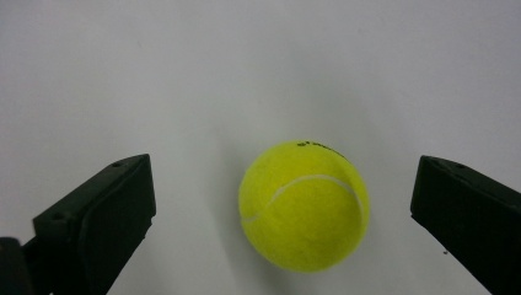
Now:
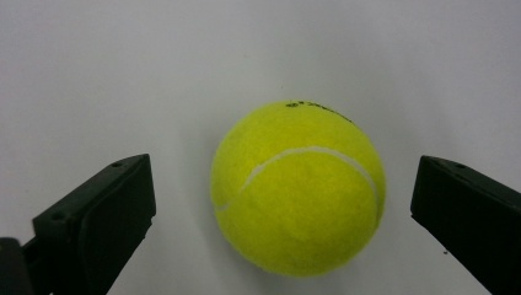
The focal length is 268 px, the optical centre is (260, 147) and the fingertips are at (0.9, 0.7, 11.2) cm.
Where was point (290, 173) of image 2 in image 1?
[303, 193]
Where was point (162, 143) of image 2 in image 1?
[188, 169]
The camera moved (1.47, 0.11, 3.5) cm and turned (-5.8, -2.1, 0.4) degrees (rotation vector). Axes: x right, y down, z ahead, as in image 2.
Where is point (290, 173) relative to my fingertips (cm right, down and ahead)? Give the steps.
Same point in image 1: (303, 193)
Lens distortion: small
Without the rotation = (303, 193) rotated by (5.8, 2.1, -0.4) degrees = (313, 165)
Disparity in x = 313 - 290 = 23 px
Pixels from centre = 313 - 260 = 53 px
Depth = (focal length × move right - pixels from centre × move ahead) / disparity = (268 × 1.47 - 53 × 3.5) / 23 = (393.96 - 185.5) / 23 = 208.46 / 23 = 9.1 cm
Right of the camera = (x - centre x) × depth / focal length = (290 - 260) × 9.1 / 268 = 1.0 cm
Down from the camera = (y - centre y) × depth / focal length = (173 - 147) × 9.1 / 268 = 0.9 cm
From the fingertips = (right, down, depth) - fingertips = (1.0, 0.9, 9.1) - (0.9, 0.7, 11.2) = (0.1, 0.2, -2.1) cm
Between the fingers? yes
